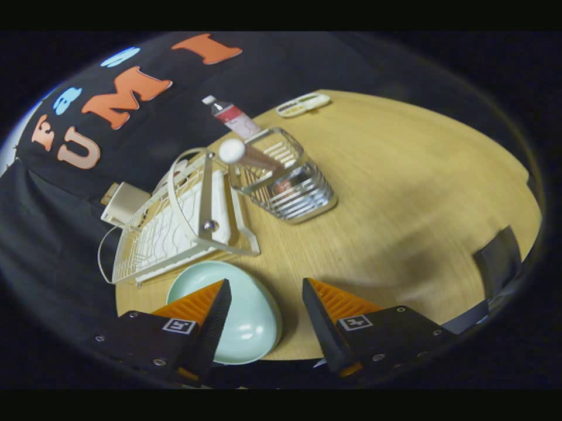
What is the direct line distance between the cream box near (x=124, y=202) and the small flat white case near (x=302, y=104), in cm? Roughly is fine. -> Approximately 72 centimeters.
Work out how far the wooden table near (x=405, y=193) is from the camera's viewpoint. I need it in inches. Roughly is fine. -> Roughly 7 inches from the viewpoint.
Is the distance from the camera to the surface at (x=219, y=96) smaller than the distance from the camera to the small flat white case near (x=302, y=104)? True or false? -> False.
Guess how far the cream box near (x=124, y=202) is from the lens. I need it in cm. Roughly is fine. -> Roughly 53 centimeters from the viewpoint.
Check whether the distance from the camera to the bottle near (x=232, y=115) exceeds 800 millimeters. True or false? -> False.
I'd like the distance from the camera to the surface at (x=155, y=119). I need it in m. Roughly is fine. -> Estimated at 0.54 meters.
